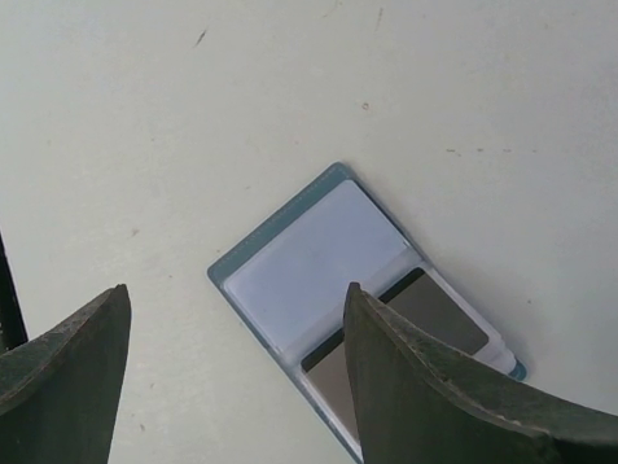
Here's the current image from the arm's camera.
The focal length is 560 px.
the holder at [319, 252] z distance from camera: 0.321 meters
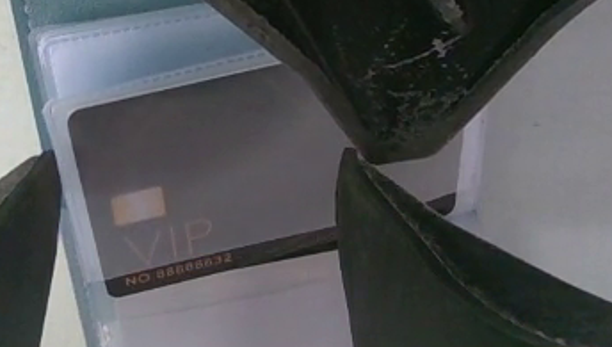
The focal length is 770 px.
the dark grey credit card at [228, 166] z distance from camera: 0.172 meters
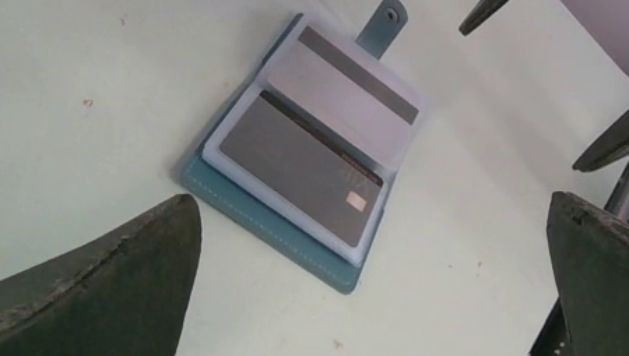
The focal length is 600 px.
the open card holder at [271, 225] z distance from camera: 0.298 meters
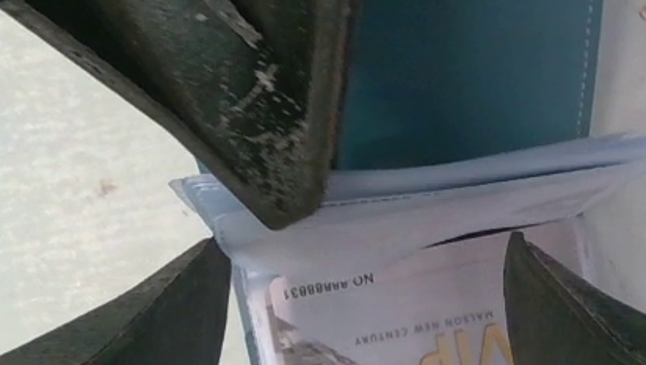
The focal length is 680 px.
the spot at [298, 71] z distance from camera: 0.108 meters
